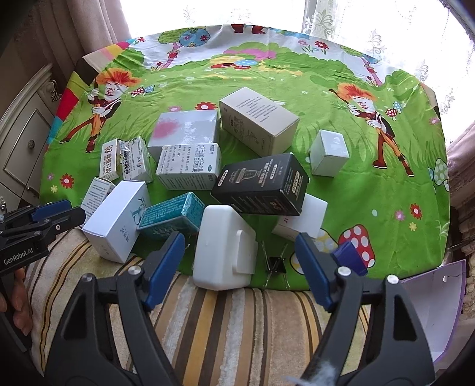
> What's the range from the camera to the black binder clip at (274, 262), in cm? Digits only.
15.7
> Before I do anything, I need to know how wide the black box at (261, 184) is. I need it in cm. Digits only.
5.4
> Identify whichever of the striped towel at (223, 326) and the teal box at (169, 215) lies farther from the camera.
teal box
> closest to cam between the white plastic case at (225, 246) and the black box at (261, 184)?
white plastic case
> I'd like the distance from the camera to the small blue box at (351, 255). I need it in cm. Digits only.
15.6
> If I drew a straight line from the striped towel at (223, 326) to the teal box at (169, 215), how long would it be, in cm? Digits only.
10.5
